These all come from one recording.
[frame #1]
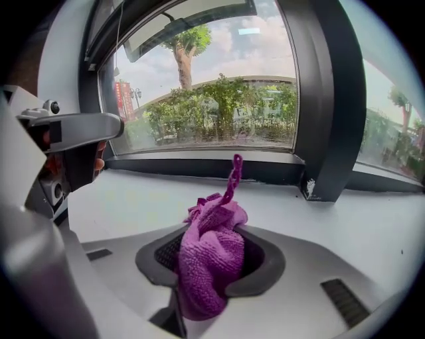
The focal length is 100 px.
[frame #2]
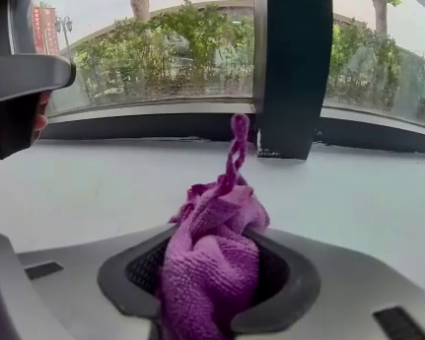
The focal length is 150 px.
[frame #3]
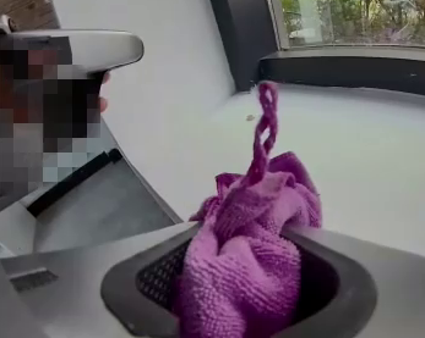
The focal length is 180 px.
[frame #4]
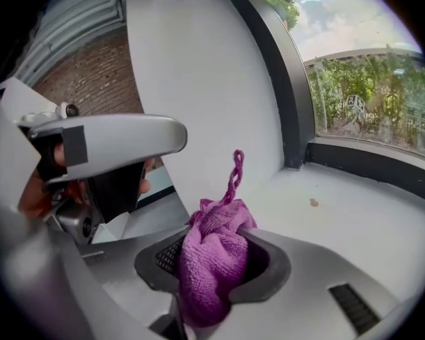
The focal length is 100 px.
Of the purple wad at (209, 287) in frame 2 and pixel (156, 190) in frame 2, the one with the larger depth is pixel (156, 190) in frame 2.
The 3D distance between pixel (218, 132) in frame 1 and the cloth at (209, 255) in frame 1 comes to 26.8cm.
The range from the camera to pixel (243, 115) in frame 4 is 16.2cm.
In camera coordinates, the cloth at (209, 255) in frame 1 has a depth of 5.9cm.
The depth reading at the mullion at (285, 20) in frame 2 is 9.4cm.
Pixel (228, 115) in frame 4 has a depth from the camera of 15.1cm.
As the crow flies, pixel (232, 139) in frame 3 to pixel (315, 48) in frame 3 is 25.8cm.
